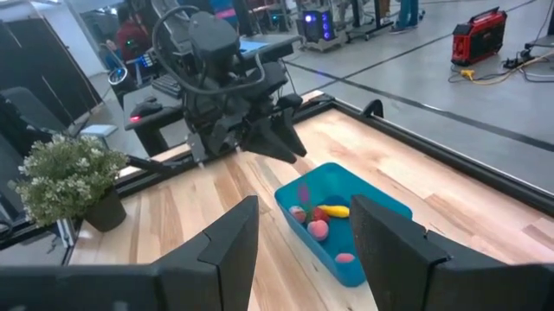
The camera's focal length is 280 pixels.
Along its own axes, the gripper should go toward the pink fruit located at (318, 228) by 5 cm right and 20 cm down.
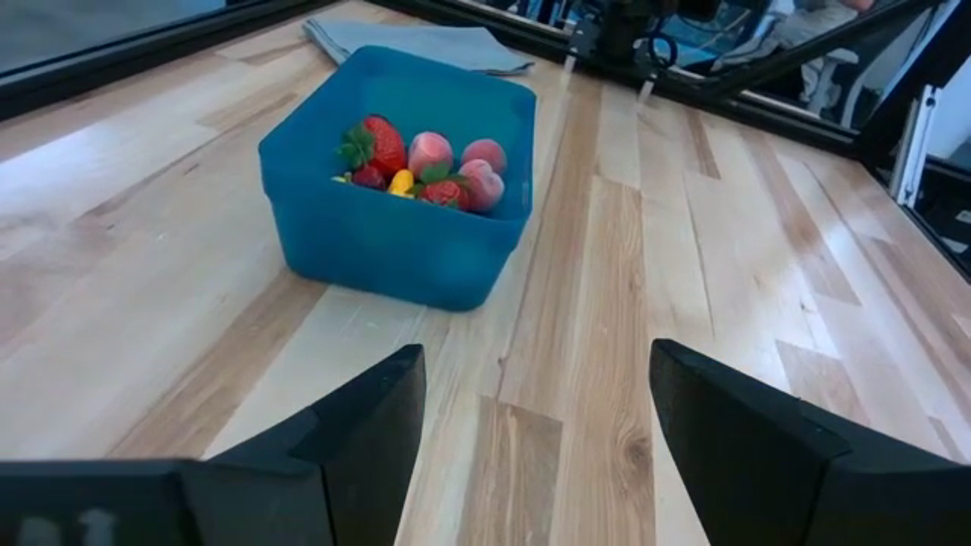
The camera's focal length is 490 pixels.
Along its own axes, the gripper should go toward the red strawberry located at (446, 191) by 4 cm left and 0 cm up.
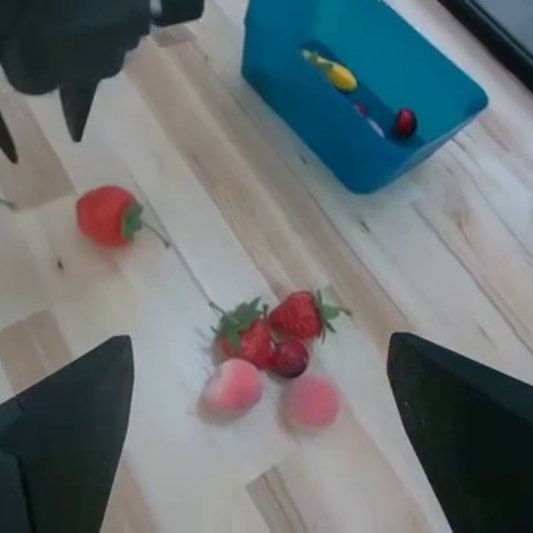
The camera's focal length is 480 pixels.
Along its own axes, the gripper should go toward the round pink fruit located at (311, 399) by 5 cm right and 12 cm down.
